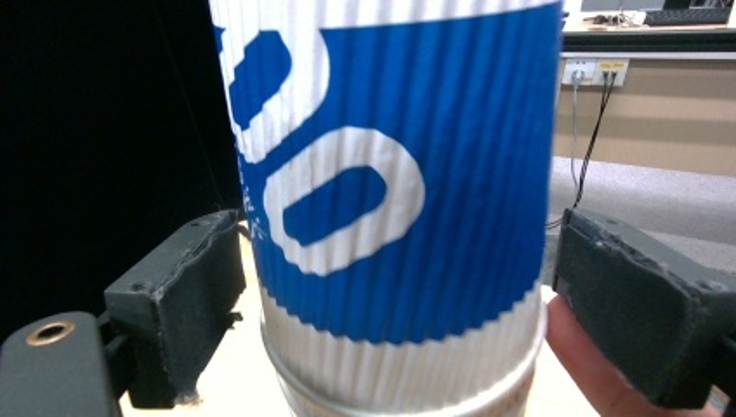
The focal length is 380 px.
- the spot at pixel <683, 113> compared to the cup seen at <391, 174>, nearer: The cup seen at <391, 174>
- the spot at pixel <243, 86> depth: 5 cm
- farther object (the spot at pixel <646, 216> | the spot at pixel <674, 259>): The spot at pixel <646, 216>
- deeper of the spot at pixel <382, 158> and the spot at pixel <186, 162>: The spot at pixel <186, 162>
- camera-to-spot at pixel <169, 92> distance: 110 cm
